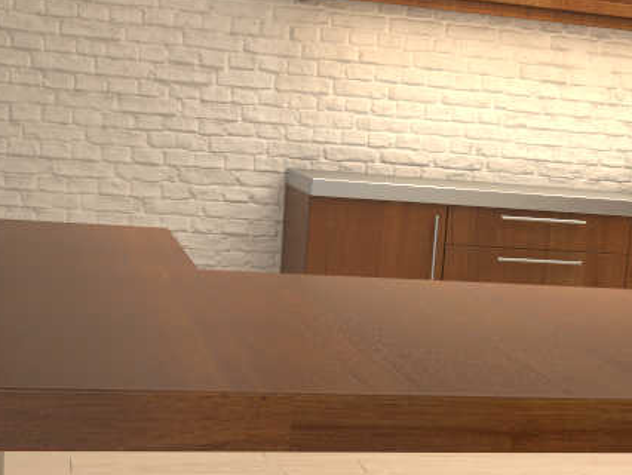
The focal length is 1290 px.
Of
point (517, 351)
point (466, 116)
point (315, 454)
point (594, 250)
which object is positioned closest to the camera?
point (517, 351)

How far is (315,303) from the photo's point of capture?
7.17 feet

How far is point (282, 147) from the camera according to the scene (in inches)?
237

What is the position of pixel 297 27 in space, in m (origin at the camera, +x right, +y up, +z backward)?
(-0.07, 0.93, -5.96)

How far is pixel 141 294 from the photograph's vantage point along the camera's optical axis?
2152 millimetres

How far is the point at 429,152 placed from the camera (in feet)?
20.2

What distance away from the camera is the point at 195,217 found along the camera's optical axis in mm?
5975

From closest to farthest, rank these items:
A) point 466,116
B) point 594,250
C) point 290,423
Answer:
point 290,423 → point 594,250 → point 466,116

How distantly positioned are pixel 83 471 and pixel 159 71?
2.20 meters

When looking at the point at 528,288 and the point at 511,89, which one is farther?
the point at 511,89

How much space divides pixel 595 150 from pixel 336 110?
1.31m

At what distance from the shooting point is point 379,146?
240 inches

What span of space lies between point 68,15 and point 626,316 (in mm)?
3980

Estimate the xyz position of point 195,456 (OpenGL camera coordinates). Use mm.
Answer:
(-416, -757, -4483)

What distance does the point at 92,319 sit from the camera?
1.90 metres

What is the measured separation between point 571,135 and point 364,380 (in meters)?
4.86

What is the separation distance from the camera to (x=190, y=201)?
5960mm

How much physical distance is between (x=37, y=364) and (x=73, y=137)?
14.3 ft

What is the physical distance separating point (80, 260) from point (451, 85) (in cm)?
386

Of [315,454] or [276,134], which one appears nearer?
[315,454]

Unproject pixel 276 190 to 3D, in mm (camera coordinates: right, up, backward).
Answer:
(-173, 207, -6029)

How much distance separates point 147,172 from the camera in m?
5.91
